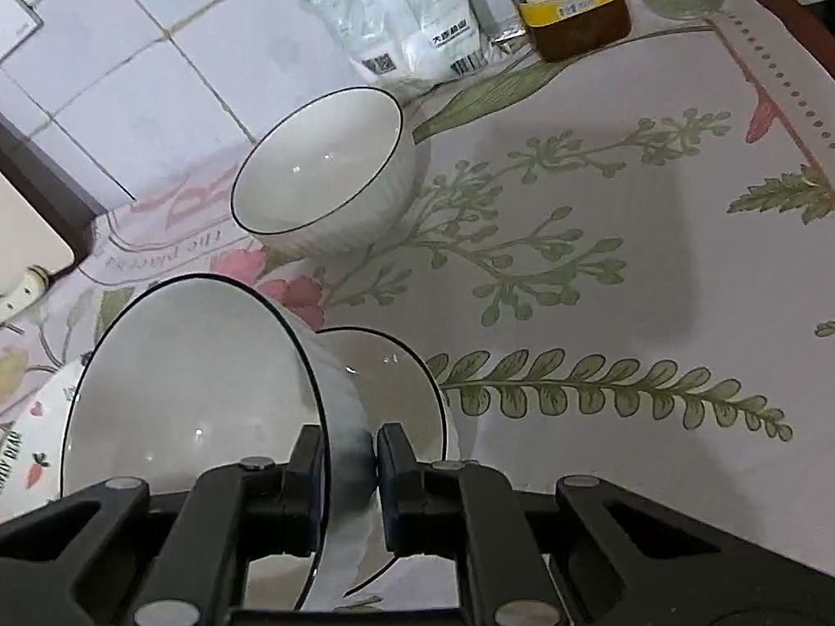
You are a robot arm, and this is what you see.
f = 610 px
At what distance from the camera does the bowl at (324, 186) appear? Answer: 397 millimeters.
Tell me how wide the bowl at (324, 186) is. Answer: 114 millimeters.
